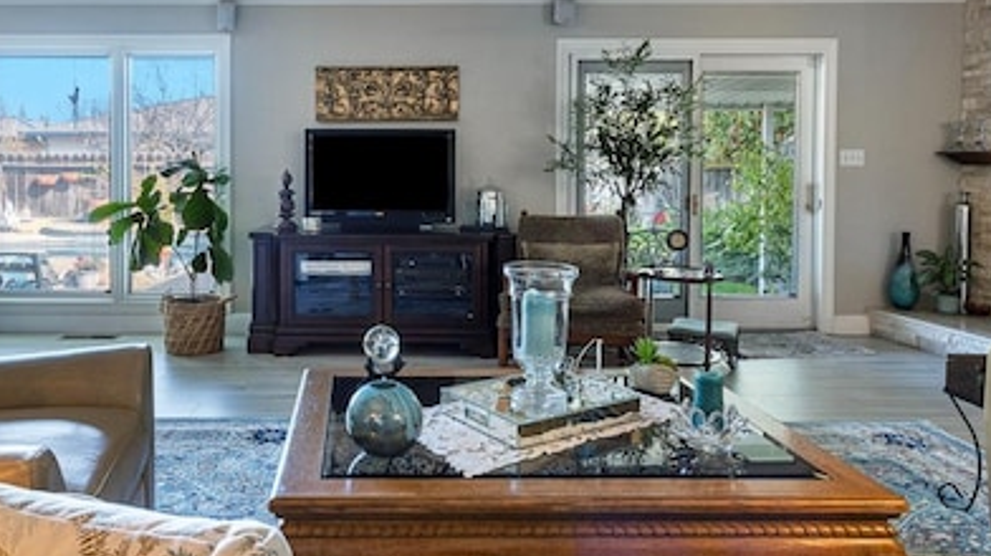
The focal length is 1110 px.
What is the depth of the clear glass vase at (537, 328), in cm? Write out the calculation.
Edge pixels: (541, 260), (541, 413)
True size: about 39.0 cm
Apparent size = 413 - 260 = 153 px
Depth = focal length * true size / apparent size = 1110 * 39.0 / 153 = 282.9 cm
